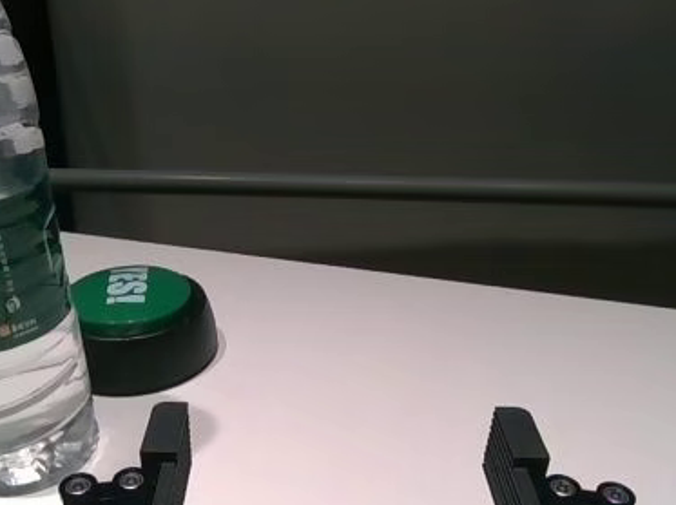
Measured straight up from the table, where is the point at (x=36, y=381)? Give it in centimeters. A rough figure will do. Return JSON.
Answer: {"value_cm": 5}
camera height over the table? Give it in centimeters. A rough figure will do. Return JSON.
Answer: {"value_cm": 19}
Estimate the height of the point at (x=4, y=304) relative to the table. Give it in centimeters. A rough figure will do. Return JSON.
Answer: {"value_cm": 8}
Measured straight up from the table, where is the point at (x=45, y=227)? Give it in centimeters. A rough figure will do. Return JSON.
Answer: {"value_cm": 10}
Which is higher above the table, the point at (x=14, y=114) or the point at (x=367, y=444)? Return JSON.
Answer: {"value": "point at (x=14, y=114)"}
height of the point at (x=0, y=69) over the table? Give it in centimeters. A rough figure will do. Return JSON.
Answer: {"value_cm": 15}
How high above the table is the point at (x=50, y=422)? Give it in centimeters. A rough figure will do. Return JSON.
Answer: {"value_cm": 3}
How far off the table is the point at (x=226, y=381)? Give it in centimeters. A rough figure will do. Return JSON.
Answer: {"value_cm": 0}
